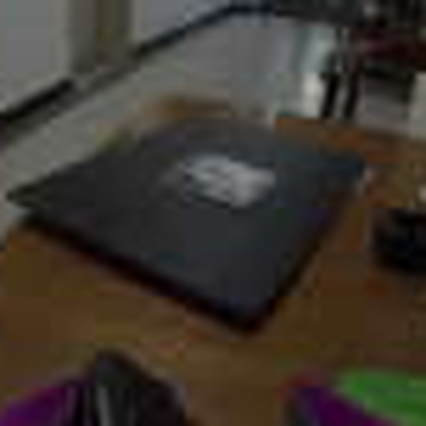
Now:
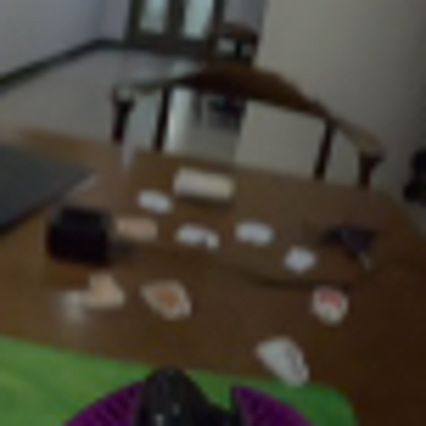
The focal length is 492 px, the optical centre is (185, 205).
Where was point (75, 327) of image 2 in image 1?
out of view
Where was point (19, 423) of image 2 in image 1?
out of view
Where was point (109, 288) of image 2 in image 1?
out of view
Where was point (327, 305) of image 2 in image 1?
out of view
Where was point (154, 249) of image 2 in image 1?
out of view
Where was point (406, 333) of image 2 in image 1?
out of view
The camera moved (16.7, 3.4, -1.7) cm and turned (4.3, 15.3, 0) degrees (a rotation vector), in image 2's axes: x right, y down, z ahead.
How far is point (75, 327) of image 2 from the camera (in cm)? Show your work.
In image 1: out of view, so can't triangulate
Depth by eye ≈ 32.5 cm
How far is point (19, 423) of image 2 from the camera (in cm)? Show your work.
In image 1: out of view, so can't triangulate
Depth by eye ≈ 23.8 cm
